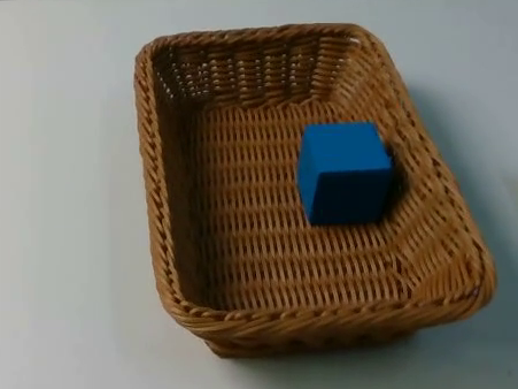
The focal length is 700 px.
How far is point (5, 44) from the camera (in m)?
0.698
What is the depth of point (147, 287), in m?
0.498
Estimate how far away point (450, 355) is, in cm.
45.6
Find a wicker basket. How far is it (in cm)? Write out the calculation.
Pixel: (175, 235)
Endpoints: (147, 203), (446, 168)
Size in pixels = √((446 − 147)² + (203 − 168)²) = 301 px
Actual size ≈ 19.8 cm
Distance = focal length × actual size / size in pixels = 700 × 19.8 / 301 = 46.0 cm
